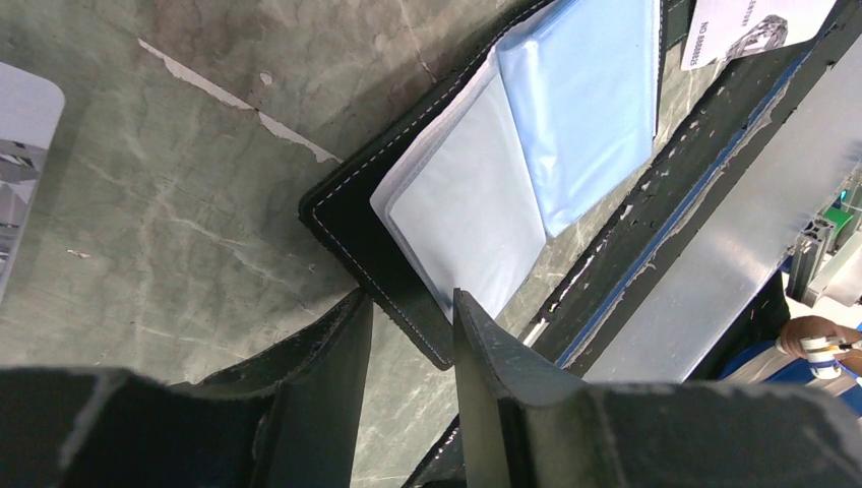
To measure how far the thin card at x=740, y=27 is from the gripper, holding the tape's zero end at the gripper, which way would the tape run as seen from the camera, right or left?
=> right
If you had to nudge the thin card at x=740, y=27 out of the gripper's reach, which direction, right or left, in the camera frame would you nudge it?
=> right
